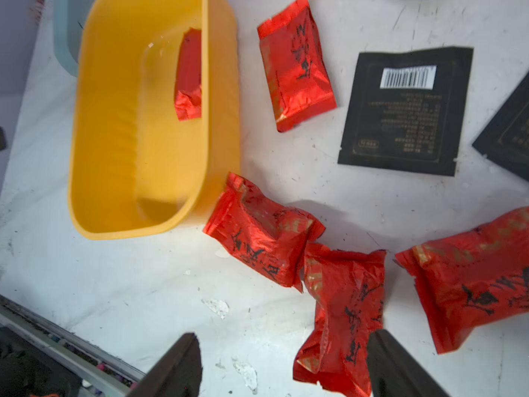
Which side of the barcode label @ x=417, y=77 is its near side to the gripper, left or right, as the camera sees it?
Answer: left
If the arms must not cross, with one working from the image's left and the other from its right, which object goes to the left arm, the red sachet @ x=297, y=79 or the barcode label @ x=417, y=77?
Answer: the red sachet
